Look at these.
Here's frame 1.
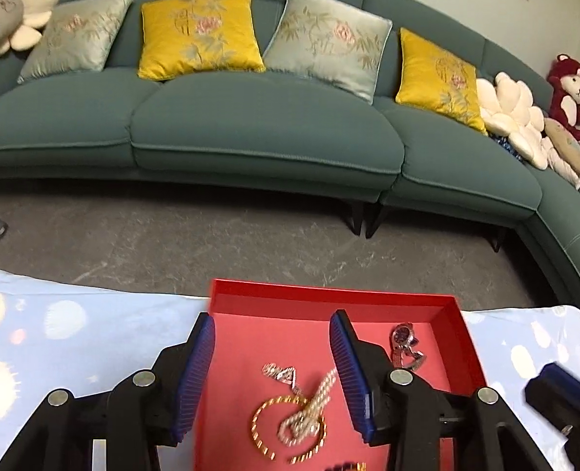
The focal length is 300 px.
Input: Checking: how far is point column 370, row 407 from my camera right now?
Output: 7.0 centimeters
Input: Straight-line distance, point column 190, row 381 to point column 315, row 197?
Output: 106.6 centimeters
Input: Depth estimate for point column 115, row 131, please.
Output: 61.5 centimeters
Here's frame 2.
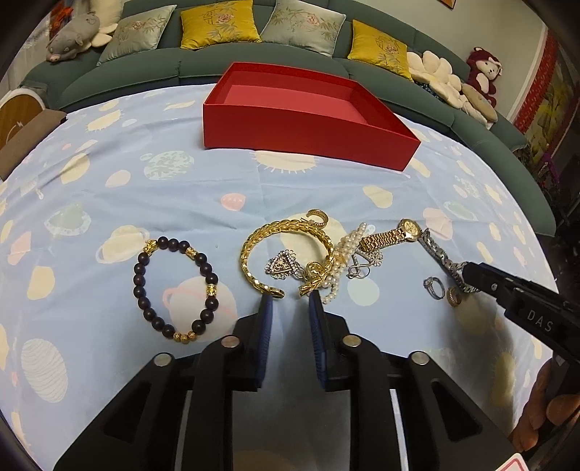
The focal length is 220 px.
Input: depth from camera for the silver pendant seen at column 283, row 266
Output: 14.5 centimeters
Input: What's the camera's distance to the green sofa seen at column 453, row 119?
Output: 88.1 centimeters
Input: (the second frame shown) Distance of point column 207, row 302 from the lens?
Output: 12.0 centimeters
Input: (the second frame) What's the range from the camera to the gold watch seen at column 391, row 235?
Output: 17.9 centimeters
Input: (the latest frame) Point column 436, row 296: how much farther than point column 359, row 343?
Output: 7.9 centimeters
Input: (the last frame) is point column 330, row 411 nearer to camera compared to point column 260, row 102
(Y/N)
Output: Y
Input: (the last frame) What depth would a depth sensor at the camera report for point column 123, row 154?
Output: 18.3 centimeters
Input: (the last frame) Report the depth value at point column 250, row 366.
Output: 6.9 centimeters
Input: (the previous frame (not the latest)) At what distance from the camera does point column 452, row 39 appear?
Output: 107.6 centimeters
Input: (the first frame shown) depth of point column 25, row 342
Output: 18.4 centimeters
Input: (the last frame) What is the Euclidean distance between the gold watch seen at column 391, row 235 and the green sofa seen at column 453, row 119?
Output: 129.3 centimeters
